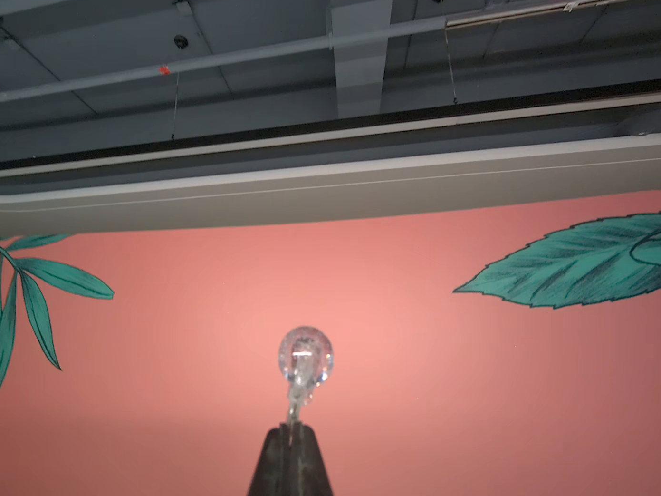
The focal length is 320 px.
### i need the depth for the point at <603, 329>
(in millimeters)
456 millimeters

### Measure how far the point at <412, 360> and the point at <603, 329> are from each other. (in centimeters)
23.4 centimeters

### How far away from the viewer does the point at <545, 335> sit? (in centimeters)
46.2 centimeters

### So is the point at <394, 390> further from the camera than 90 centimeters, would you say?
no

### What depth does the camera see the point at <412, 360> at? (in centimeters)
46.6 centimeters

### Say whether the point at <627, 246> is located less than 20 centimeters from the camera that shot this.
no

